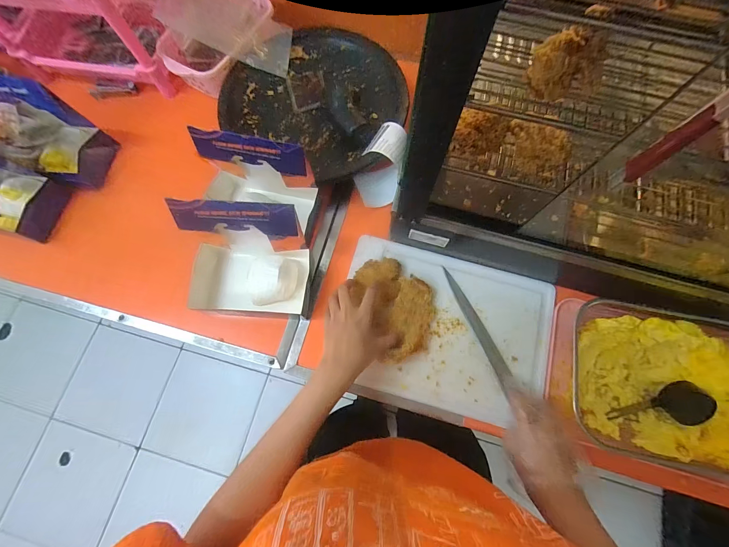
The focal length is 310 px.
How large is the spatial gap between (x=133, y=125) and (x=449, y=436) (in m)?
0.974

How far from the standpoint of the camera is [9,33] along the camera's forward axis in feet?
2.144

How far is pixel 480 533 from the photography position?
0.228 m

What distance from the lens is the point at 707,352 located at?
1.503ft

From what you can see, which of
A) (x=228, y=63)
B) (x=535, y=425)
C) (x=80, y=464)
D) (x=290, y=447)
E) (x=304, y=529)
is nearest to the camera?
(x=304, y=529)

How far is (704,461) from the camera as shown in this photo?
435mm

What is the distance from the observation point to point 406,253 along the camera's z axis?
55.5 centimetres

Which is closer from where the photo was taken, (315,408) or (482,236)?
(315,408)

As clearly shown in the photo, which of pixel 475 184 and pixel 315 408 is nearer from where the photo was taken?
pixel 315 408

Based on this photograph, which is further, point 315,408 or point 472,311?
point 472,311

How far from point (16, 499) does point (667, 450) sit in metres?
2.126

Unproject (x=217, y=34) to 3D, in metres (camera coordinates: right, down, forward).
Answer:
(-0.285, -0.463, 0.608)

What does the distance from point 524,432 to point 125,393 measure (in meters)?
1.609

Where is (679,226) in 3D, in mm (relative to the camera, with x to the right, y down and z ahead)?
(431, -65, 429)

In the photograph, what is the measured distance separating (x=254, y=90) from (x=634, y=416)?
87.4cm

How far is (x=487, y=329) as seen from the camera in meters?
0.519

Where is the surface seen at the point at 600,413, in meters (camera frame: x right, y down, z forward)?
(0.360, 0.213, 0.478)

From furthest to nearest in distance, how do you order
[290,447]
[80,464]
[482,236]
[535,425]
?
[80,464] → [482,236] → [535,425] → [290,447]

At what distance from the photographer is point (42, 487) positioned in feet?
4.333

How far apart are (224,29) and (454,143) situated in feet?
1.770

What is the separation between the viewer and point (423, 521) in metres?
0.225

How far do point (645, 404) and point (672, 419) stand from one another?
33mm

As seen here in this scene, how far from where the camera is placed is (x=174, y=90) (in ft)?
2.268
